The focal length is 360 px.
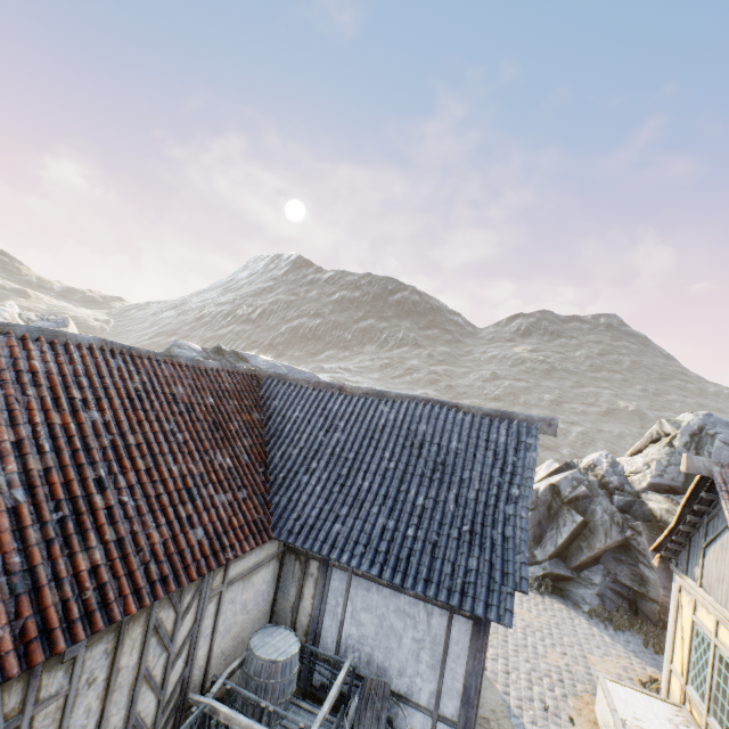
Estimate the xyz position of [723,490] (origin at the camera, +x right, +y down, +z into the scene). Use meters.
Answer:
(6.79, 2.38, 6.89)

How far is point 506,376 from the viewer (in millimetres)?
76750

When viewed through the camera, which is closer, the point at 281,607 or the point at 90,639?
the point at 90,639

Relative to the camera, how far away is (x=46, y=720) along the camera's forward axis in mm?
3699

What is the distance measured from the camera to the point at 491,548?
617 cm

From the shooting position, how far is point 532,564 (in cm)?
1409

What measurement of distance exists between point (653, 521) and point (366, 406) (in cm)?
1185

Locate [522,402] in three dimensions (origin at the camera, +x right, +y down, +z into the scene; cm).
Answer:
(2769, 670, 6397)

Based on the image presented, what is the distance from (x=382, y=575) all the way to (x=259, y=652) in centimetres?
258

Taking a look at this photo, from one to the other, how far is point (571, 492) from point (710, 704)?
8.23 meters

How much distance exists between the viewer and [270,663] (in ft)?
20.2

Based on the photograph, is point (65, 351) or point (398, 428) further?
point (398, 428)

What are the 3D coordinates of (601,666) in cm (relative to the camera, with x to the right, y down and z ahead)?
(623, 793, 955)

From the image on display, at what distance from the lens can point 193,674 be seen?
5.62 m

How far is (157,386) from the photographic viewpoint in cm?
697

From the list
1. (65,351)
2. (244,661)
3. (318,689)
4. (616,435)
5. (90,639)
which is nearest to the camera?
(90,639)

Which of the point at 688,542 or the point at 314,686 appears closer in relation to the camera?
the point at 314,686

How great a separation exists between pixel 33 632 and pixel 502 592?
585 centimetres

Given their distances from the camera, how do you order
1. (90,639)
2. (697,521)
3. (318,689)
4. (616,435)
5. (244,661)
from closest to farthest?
(90,639) < (244,661) < (318,689) < (697,521) < (616,435)

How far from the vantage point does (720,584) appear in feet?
23.6

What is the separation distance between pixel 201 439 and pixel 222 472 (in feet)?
2.49

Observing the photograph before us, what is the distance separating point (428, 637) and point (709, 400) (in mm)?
102373

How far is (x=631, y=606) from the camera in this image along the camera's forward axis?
495 inches
